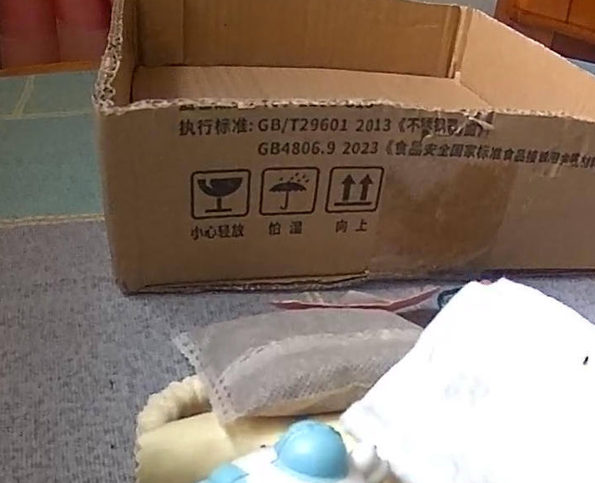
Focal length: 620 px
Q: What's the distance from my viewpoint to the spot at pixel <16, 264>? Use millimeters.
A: Roughly 238 mm.
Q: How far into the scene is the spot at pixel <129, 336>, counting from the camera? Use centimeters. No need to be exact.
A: Depth: 21 cm.
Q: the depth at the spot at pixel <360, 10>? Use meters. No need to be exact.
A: It's 0.43 m away.
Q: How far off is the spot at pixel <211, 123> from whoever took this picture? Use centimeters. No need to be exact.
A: 20 cm, roughly.
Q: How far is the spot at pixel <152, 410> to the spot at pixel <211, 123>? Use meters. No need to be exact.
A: Estimated: 0.09 m.
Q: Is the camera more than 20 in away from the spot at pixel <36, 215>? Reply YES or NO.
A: NO
